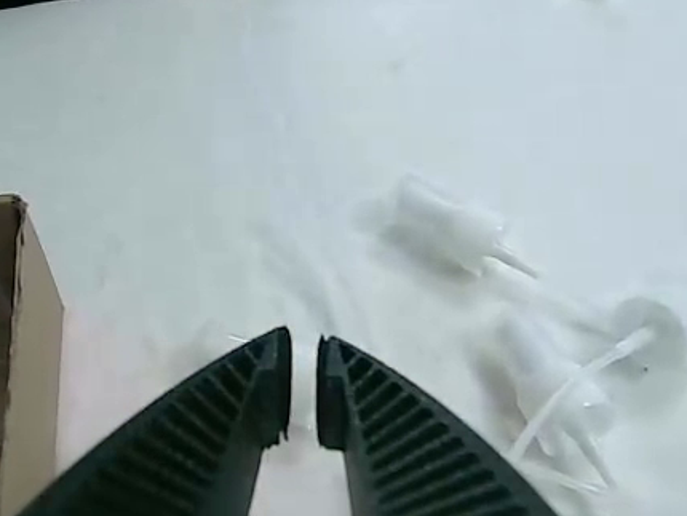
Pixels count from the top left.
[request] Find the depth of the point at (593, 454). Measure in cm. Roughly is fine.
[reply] Close to 20 cm.
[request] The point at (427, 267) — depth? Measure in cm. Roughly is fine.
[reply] Close to 26 cm.
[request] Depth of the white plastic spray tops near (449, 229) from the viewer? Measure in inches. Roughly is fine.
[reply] 10 in from the camera.
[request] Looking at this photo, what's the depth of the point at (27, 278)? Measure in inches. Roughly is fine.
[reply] 8 in from the camera.
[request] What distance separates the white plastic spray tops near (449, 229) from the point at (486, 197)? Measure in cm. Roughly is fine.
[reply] The distance is about 4 cm.
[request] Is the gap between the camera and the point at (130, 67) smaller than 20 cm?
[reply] no
